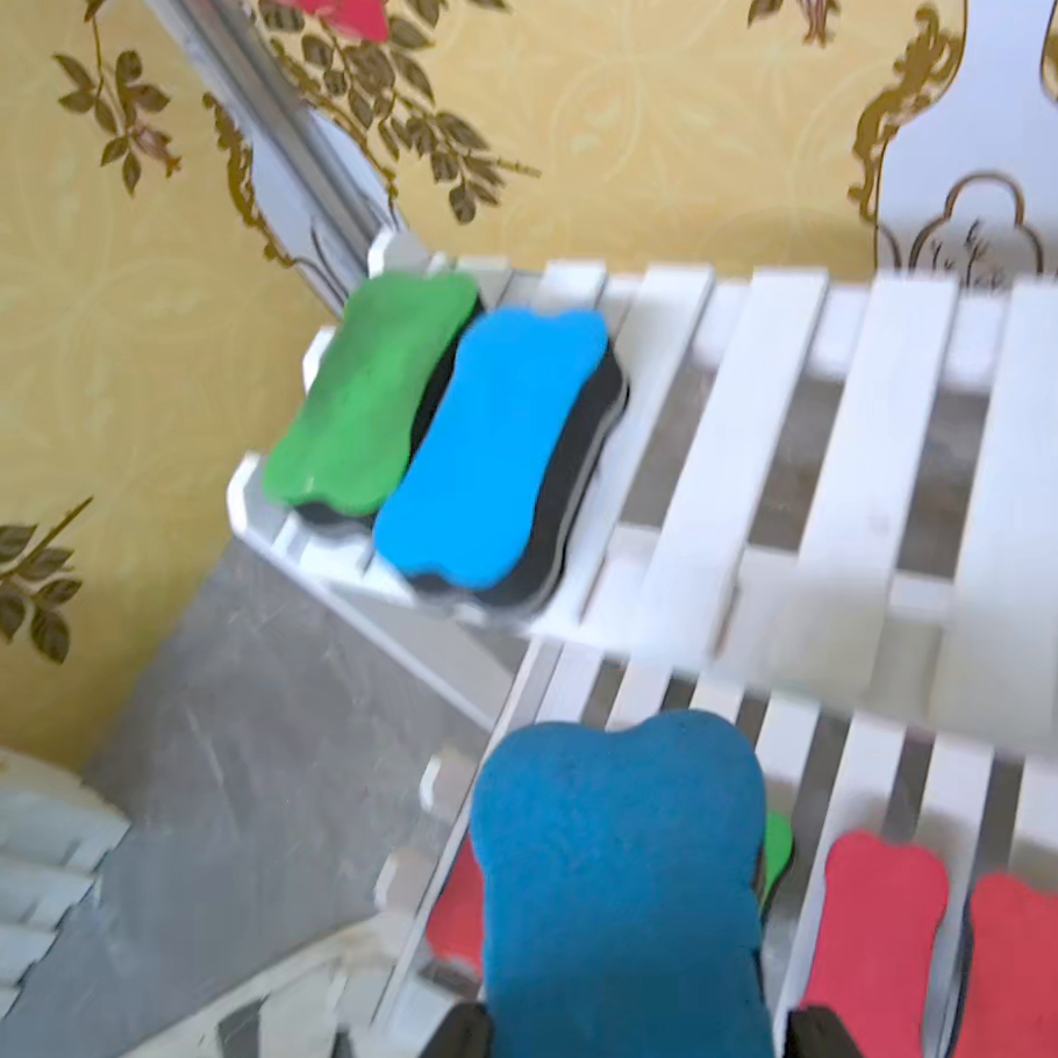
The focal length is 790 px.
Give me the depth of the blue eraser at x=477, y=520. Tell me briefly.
From the lens, the blue eraser at x=477, y=520 is about 7 in away.
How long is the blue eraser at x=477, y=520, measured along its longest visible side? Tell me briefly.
Taking its longest dimension, the blue eraser at x=477, y=520 measures about 3 in.
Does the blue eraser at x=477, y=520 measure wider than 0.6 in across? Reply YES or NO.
YES
